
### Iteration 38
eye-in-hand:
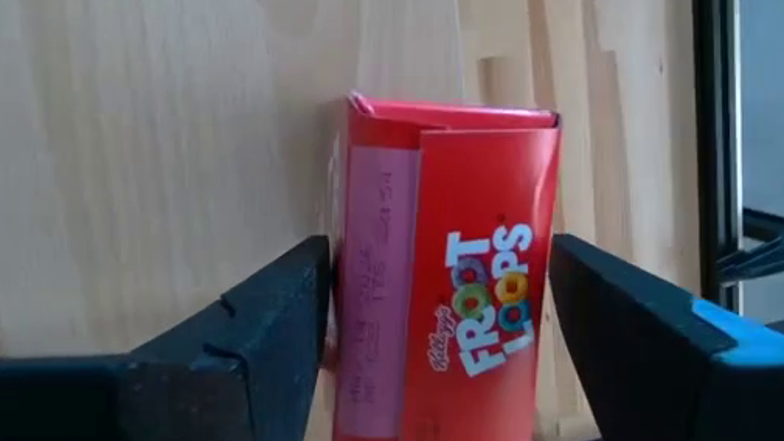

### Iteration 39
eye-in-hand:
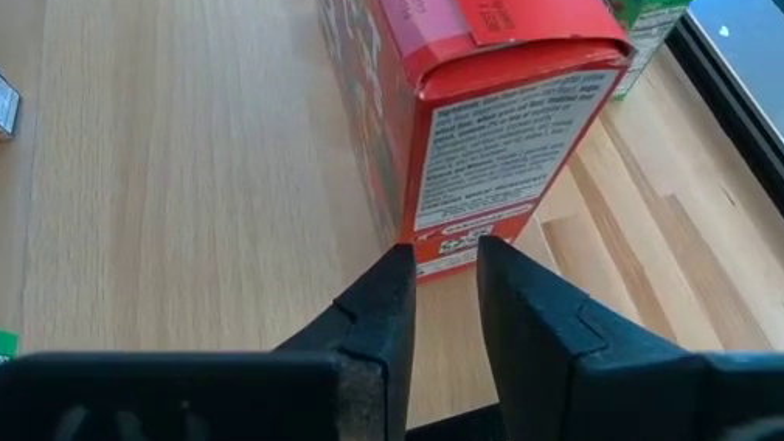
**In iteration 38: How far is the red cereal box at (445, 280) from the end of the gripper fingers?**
It's 0.7 inches.

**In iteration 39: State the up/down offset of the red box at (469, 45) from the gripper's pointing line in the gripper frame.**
Around 1.8 inches up, I think.

